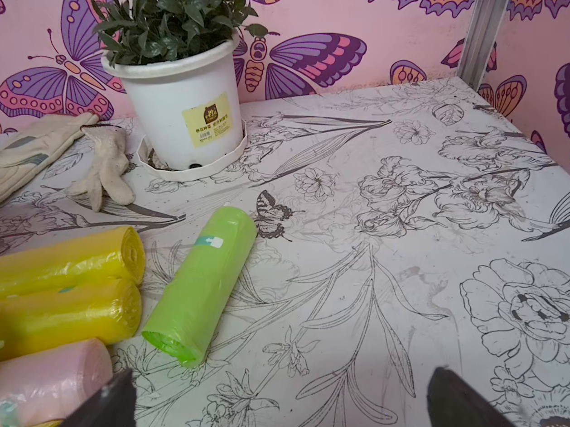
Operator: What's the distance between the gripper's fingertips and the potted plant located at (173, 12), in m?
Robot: 0.336 m
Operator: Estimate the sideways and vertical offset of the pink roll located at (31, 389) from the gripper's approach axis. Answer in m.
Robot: 0.169 m to the left, 0.100 m down
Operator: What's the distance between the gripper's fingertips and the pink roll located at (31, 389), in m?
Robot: 0.209 m
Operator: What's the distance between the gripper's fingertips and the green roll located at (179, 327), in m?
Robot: 0.152 m
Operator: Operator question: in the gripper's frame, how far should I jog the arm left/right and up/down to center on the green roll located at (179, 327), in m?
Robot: 0.077 m to the left, 0.080 m down
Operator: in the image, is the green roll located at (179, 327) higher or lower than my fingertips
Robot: higher
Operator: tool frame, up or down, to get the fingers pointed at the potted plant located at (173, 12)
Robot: up
